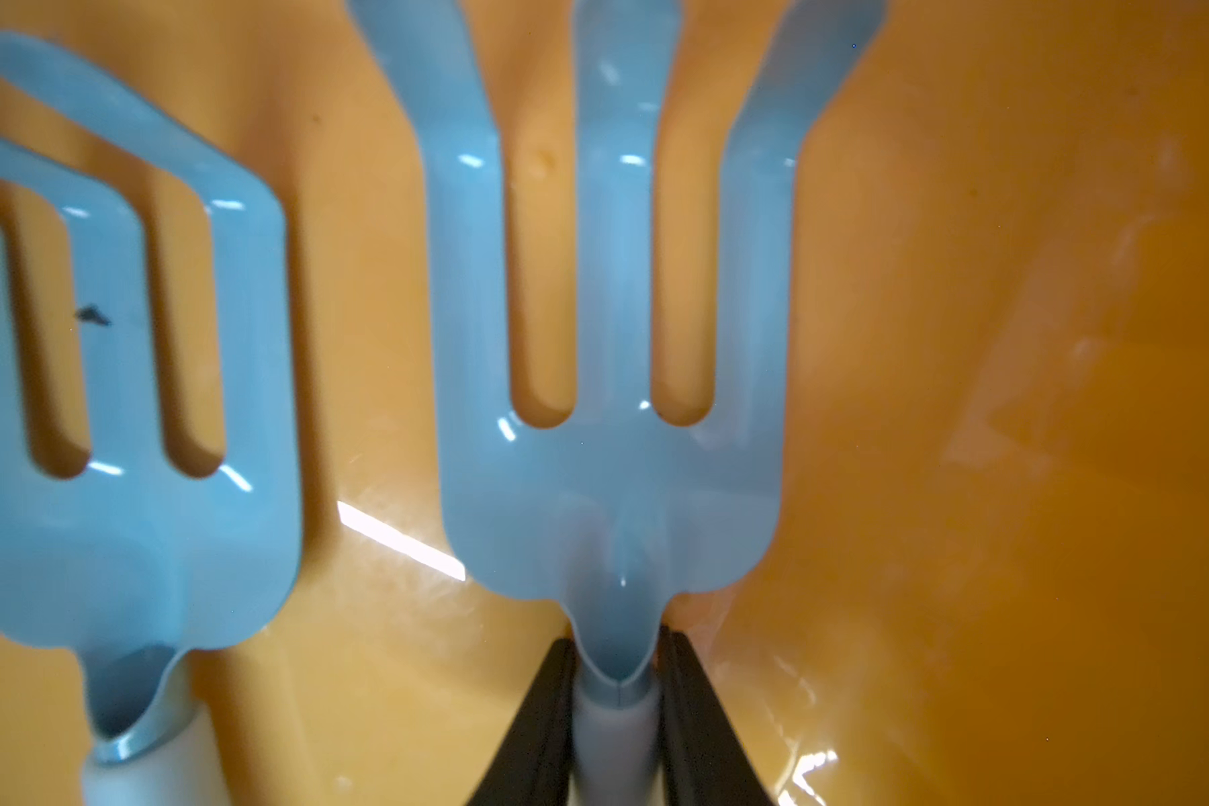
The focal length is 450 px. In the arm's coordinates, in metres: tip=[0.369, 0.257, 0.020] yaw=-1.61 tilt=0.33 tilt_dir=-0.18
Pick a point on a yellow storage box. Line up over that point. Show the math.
Yellow storage box: pixel (1013, 349)
Going straight down, the gripper lands at: (628, 660)
Error right in the picture ≈ 0.076 m
Error up in the picture ≈ 0.061 m
Picture right, in the arm's axes = (cos(yaw), sin(yaw)) = (cos(-1.61), sin(-1.61)) = (-0.039, -0.999)
Picture up, in the arm's axes = (-sin(yaw), cos(yaw)) = (0.999, -0.039)
Move = error right × picture right + error up × picture up = 0.076 × (-0.039, -0.999) + 0.061 × (0.999, -0.039) = (0.058, -0.078) m
Goal = tip + move = (0.369, 0.257) + (0.058, -0.078) = (0.427, 0.179) m
Distance to move = √(0.058² + (-0.078)²) = 0.097 m
Already lined up (within 0.02 m)? 0.097 ≥ 0.02, so no
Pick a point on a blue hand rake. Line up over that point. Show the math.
Blue hand rake: pixel (614, 419)
Going straight down, the gripper lands at: (628, 660)
Error right in the picture ≈ -0.004 m
Error up in the picture ≈ 0.049 m
Picture right, in the arm's axes = (cos(yaw), sin(yaw)) = (cos(-1.61), sin(-1.61)) = (-0.039, -0.999)
Picture up, in the arm's axes = (-sin(yaw), cos(yaw)) = (0.999, -0.039)
Move = error right × picture right + error up × picture up = -0.004 × (-0.039, -0.999) + 0.049 × (0.999, -0.039) = (0.049, 0.002) m
Goal = tip + move = (0.369, 0.257) + (0.049, 0.002) = (0.418, 0.259) m
Distance to move = √(0.049² + 0.002²) = 0.049 m
Already lined up (within 0.02 m)? 0.049 ≥ 0.02, so no
